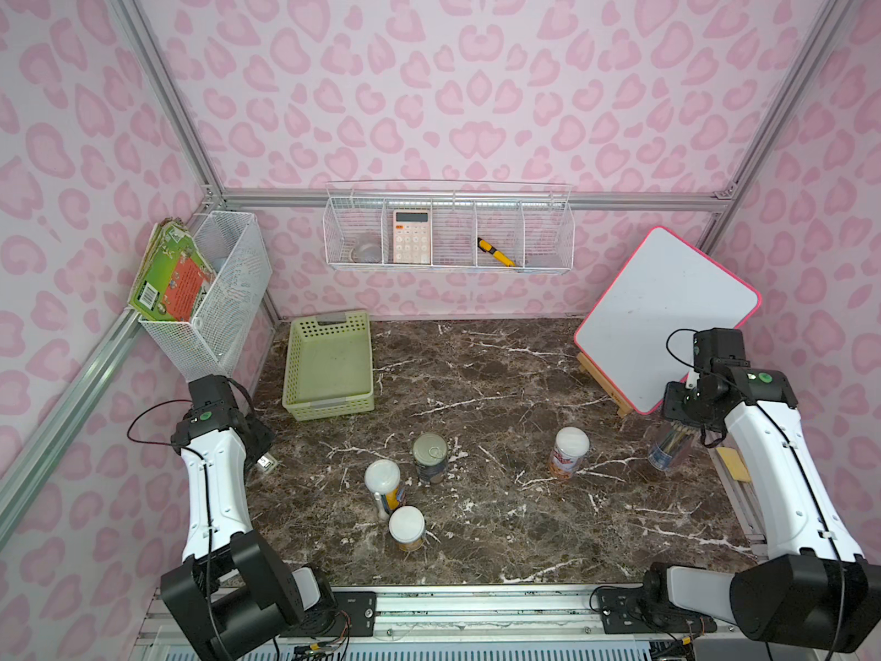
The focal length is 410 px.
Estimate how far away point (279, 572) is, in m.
0.434
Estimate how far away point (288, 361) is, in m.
1.037
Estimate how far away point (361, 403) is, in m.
0.990
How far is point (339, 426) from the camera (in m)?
1.005
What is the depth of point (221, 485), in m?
0.473
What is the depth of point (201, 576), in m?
0.421
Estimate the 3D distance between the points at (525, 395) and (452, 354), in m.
0.232
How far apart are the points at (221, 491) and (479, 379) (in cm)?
71.4
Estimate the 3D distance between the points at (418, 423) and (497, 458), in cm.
20.8
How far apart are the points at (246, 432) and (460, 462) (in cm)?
48.5
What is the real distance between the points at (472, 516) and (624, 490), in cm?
33.8
